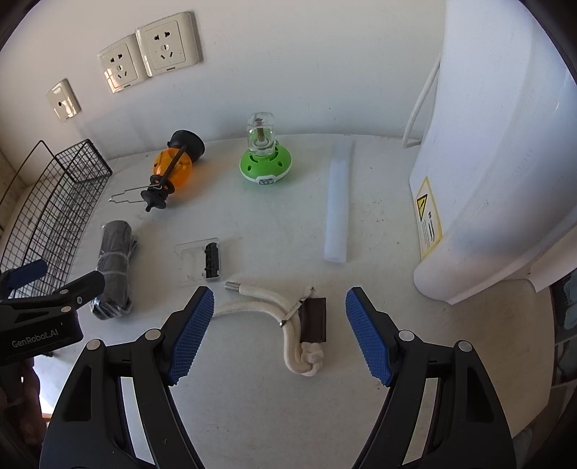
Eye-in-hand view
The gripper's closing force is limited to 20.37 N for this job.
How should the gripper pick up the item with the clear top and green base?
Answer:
Grip it gently by the sturdy green base and keep it upright, so the clear top isn't squeezed.
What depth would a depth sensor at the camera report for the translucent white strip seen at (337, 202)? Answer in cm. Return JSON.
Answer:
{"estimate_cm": 24.2}
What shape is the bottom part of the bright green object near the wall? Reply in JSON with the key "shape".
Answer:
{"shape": "round"}
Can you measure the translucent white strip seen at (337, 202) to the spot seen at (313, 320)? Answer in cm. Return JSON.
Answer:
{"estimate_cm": 13.4}
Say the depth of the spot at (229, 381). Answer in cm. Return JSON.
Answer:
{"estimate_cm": 16.2}
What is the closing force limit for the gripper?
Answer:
20.37 N
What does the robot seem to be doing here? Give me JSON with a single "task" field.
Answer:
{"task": "reaching over a tabletop of small objects, perhaps to pick one up"}
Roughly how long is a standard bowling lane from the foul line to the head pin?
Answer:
It is about 18.3 metres, or 60 feet, from the foul line to the head pin.
